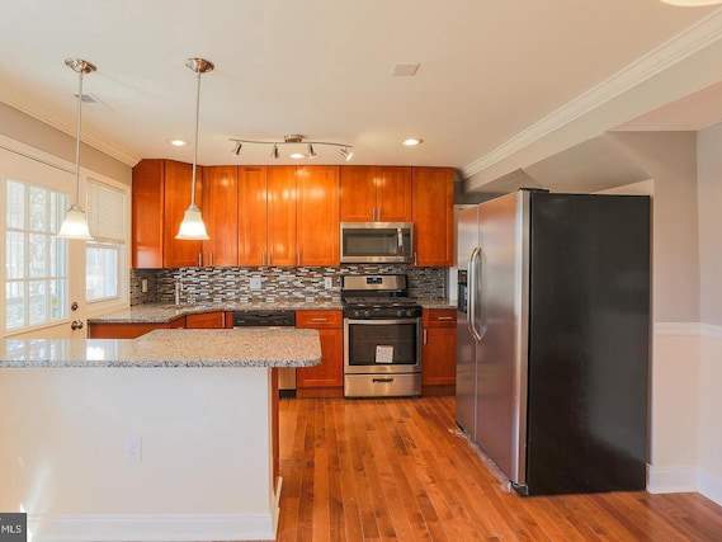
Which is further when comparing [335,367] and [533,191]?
[335,367]

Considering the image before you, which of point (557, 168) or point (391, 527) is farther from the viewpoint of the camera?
point (557, 168)

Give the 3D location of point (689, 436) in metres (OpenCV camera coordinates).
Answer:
(1.89, 0.95, 2.53)

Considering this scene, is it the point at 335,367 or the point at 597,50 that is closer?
the point at 597,50

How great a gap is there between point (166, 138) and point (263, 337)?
76.2 inches

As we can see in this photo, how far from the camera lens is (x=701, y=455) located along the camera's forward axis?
8.26ft

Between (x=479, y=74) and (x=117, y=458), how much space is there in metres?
2.56

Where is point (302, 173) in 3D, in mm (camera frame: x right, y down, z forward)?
(-578, -961, 4188)

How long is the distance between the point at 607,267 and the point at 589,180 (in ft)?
2.68

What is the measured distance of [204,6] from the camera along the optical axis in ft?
5.17

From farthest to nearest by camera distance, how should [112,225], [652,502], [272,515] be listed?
[112,225] → [652,502] → [272,515]

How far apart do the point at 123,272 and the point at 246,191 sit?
1350 millimetres

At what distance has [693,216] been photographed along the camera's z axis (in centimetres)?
250

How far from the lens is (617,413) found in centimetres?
248

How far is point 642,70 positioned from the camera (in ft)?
6.73

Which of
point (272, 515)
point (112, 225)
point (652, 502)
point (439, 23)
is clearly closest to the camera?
point (439, 23)

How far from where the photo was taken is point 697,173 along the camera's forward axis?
2.49 m

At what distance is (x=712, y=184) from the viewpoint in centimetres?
242

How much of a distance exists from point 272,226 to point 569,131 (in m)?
2.68

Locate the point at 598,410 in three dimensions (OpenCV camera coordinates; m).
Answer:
(1.34, 0.79, 2.47)

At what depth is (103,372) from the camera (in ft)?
6.37

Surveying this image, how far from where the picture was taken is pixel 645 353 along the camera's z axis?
250 cm

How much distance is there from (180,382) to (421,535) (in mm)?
1355
